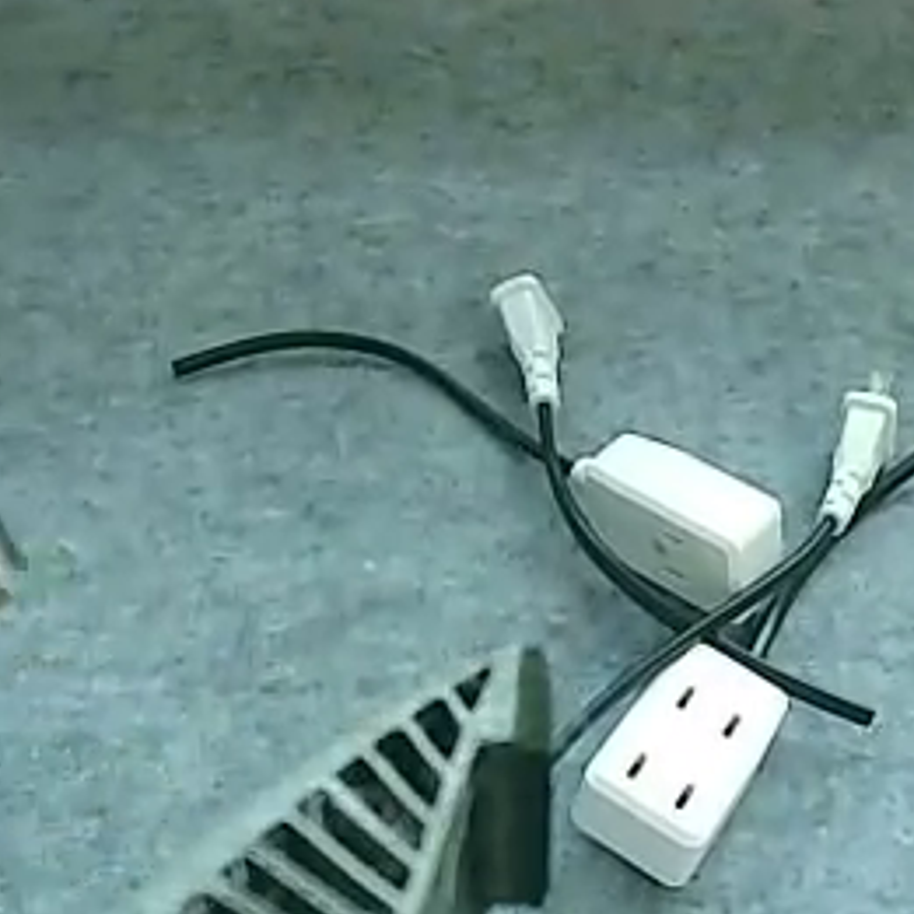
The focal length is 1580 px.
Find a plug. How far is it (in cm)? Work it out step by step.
Position in the image: (667, 779)
Endpoints: (620, 852), (740, 671)
Apparent span = sqrt((740 - 620)^2 + (852 - 671)^2) = 217 px
Real span: about 4.5 cm
Distance = focal length * real span / apparent span = 1580 * 4.5 / 217 = 32.8 cm
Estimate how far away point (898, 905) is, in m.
0.329
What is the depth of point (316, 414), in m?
0.400
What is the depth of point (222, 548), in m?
0.371
